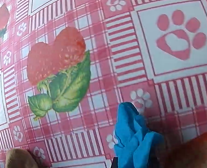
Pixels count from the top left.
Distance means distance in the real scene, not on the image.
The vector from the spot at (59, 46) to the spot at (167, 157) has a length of 5.5 inches.
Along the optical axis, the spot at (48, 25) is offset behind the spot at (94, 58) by 0.9 inches.
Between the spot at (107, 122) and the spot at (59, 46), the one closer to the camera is the spot at (107, 122).
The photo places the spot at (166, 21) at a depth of 5.0 inches.
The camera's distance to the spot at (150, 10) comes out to 5.3 inches.
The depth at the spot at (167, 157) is 4.6 inches.
